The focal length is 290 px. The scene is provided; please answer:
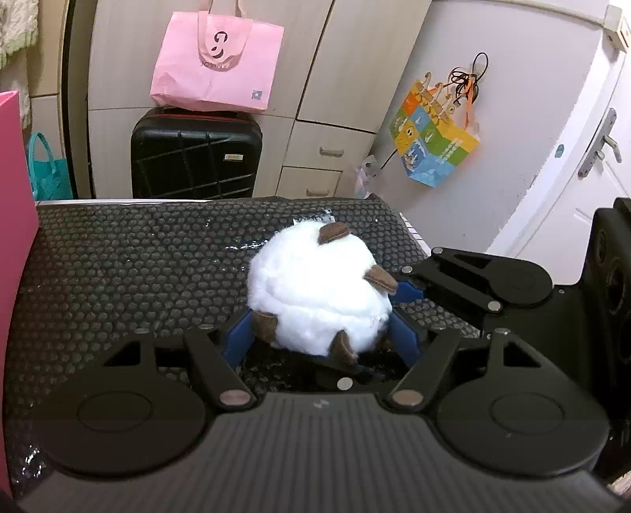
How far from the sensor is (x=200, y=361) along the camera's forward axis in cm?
7.4

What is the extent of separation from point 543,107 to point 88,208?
2.658ft

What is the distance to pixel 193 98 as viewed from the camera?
62.5 centimetres

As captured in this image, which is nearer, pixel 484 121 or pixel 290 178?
pixel 484 121

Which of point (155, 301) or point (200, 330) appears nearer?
point (200, 330)

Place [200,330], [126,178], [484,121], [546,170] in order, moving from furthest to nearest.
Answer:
[126,178] > [484,121] > [546,170] > [200,330]

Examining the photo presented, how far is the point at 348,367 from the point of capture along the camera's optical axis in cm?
13.0

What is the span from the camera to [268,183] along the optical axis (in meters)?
1.09

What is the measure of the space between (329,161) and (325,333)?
1051mm

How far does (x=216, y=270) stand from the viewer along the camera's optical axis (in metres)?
0.19

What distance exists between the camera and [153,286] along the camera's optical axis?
16.5 cm

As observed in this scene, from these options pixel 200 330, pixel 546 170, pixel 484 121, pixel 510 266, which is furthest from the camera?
pixel 484 121

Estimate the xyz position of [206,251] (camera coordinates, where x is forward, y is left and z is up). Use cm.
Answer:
(20.2, 8.1, -0.6)

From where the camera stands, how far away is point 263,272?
0.14 m

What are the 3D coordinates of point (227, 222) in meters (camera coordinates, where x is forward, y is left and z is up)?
(0.229, 0.074, 0.017)

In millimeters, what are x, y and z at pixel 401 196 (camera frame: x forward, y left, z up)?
(972, -284, 162)

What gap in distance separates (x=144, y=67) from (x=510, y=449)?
0.96m

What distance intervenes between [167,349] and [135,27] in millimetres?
895

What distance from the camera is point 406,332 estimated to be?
117mm

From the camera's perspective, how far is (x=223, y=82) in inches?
25.01

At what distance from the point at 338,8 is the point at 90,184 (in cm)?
103.0

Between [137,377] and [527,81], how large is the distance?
82.4 centimetres

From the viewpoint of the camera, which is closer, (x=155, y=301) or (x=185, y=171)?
(x=155, y=301)
